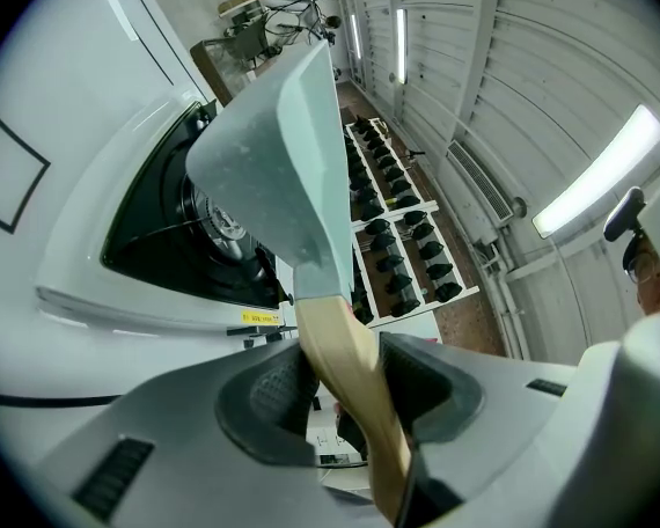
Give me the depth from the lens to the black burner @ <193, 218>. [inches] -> 5.3 in
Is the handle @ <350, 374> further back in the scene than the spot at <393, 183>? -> No
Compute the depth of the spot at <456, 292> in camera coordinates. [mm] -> 1327 mm
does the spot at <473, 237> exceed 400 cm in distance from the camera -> No
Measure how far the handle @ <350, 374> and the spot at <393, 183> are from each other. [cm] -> 222.2 cm
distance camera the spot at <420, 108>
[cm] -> 226.4 cm
